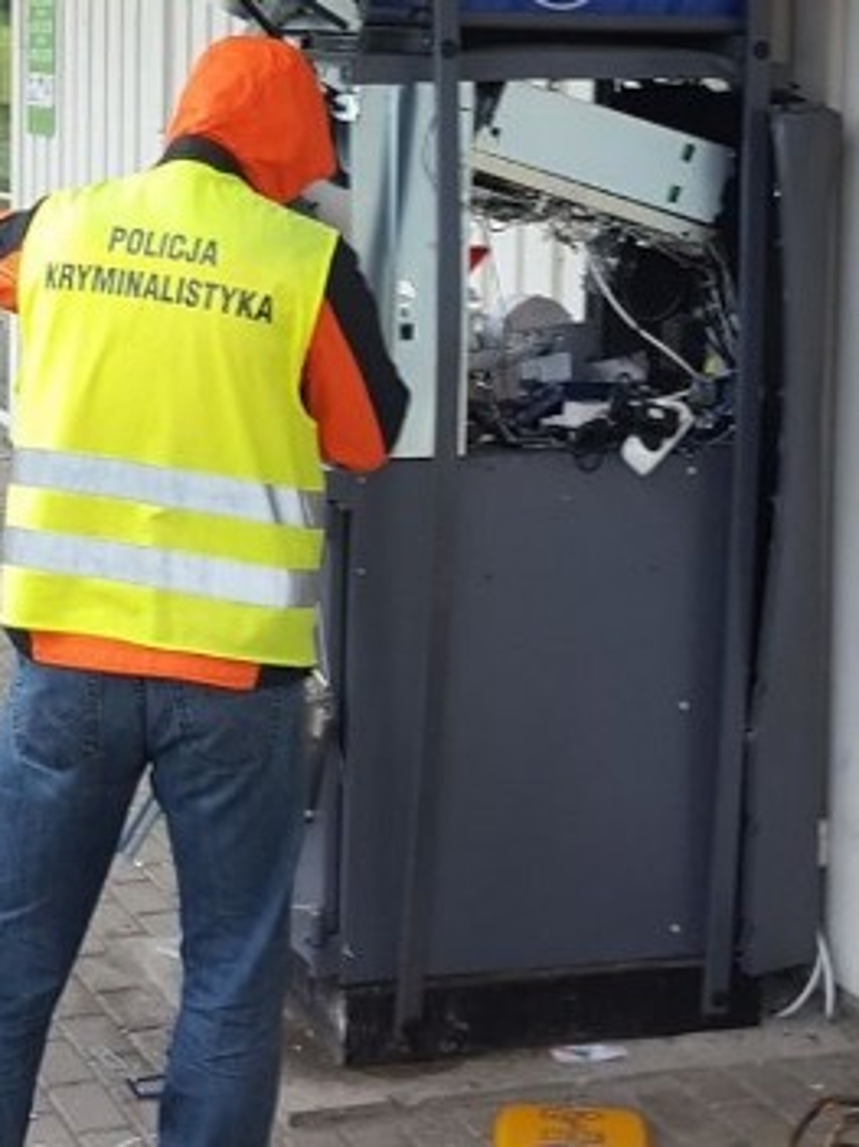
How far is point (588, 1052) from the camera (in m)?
5.242
